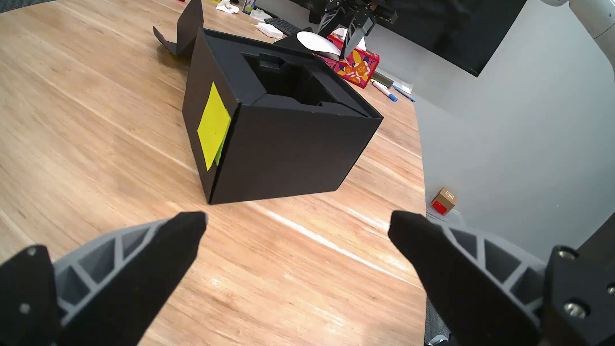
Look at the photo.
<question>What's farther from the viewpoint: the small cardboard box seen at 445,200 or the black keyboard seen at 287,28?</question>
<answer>The small cardboard box.</answer>
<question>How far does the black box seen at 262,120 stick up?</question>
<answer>154 mm.</answer>
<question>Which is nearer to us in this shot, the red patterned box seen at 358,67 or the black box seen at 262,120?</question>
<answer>The black box.</answer>
